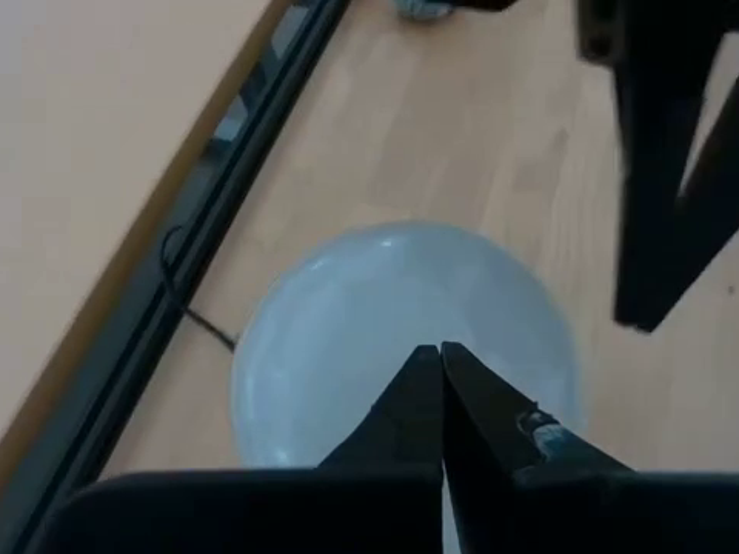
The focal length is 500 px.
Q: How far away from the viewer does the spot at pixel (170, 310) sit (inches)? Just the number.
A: 13.8
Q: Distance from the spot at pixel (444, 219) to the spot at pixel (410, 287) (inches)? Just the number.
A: 7.9
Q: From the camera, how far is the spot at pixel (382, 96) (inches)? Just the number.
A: 16.1
